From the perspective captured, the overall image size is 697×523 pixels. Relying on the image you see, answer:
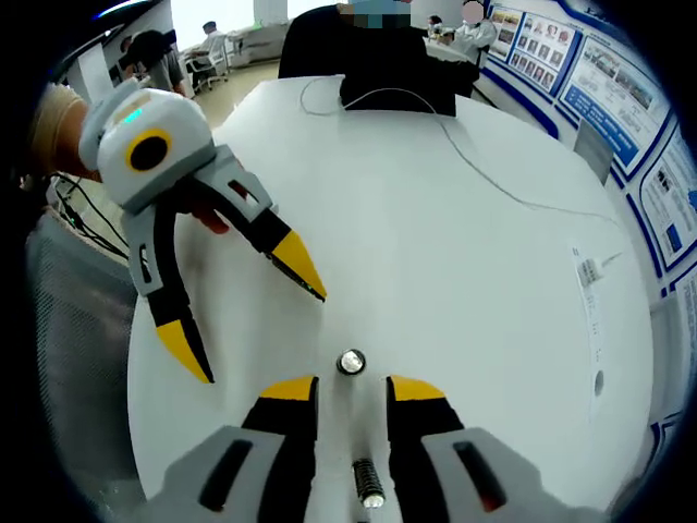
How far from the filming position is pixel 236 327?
0.17m

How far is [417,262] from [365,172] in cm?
12.4

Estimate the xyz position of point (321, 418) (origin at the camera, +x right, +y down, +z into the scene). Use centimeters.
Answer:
(-2.3, 11.1, 14.3)

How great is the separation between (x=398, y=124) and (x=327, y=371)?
35.5 cm

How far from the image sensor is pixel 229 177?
0.13 m

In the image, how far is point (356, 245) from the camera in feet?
0.68

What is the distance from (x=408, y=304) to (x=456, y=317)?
4.6cm

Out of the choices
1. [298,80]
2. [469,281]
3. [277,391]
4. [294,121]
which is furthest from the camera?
[298,80]

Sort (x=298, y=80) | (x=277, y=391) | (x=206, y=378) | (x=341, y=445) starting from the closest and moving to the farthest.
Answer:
(x=277, y=391) → (x=206, y=378) → (x=341, y=445) → (x=298, y=80)

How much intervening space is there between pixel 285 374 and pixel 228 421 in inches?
2.66

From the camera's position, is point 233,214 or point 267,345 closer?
point 233,214

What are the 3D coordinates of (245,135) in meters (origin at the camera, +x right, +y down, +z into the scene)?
(-0.165, -0.204, 0.282)

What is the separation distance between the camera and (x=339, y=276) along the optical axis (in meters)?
0.19

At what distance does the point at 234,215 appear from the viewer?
13.3 centimetres

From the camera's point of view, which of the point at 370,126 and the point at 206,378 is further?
the point at 370,126

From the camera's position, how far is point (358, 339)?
0.566ft

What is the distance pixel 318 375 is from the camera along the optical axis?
15.8 cm

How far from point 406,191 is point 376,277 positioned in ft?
0.37

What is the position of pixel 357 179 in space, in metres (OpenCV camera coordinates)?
(0.005, -0.101, 0.246)

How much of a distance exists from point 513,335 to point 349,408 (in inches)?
6.60

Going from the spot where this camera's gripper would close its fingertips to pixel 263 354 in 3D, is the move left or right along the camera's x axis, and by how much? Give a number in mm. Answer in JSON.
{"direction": "left", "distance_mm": 74}

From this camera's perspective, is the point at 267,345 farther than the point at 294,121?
No

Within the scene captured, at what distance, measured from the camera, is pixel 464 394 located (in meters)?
0.15

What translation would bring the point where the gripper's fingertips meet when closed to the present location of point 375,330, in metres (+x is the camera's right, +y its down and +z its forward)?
(0.013, -0.013, 0.051)

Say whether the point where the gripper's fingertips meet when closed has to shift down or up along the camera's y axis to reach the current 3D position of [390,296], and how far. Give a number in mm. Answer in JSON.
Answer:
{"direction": "up", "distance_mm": 38}

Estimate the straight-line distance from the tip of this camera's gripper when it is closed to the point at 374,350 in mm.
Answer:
46

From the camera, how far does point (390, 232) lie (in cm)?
21.7
